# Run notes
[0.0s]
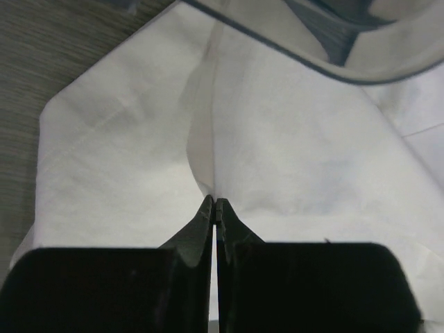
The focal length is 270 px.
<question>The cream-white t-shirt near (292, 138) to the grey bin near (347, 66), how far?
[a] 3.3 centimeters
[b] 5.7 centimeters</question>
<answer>b</answer>
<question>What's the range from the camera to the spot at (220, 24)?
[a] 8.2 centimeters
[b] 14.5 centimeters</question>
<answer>b</answer>
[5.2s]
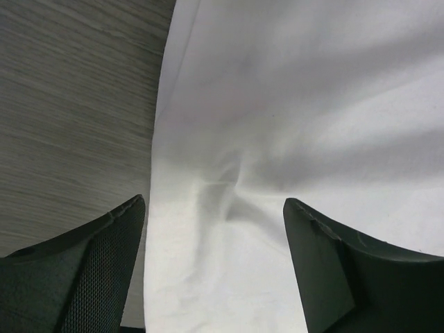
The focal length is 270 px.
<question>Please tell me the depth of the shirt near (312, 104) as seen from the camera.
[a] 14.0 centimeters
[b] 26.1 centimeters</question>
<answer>a</answer>
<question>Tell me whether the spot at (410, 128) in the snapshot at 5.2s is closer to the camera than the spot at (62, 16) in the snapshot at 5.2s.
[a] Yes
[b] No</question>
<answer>b</answer>
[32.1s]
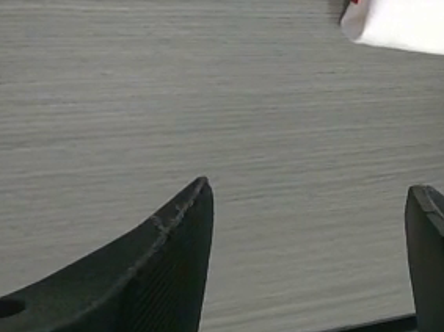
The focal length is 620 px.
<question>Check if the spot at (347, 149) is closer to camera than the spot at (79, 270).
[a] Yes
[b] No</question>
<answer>b</answer>
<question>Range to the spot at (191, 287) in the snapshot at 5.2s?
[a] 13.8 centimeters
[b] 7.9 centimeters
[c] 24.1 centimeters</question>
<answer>c</answer>
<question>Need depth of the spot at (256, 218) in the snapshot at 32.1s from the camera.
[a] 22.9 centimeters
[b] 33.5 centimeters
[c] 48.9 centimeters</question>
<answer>b</answer>
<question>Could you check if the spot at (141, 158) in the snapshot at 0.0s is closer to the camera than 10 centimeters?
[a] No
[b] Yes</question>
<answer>a</answer>
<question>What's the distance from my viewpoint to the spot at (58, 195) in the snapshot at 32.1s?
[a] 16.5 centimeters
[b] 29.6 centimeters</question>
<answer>b</answer>
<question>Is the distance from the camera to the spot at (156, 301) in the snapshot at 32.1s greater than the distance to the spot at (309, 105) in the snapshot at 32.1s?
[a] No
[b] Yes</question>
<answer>a</answer>
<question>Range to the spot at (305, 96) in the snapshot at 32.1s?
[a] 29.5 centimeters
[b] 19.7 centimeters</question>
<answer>a</answer>
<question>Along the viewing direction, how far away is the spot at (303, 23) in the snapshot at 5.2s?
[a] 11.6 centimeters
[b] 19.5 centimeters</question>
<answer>a</answer>
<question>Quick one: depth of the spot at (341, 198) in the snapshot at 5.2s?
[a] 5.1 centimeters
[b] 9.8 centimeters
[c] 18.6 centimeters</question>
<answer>c</answer>
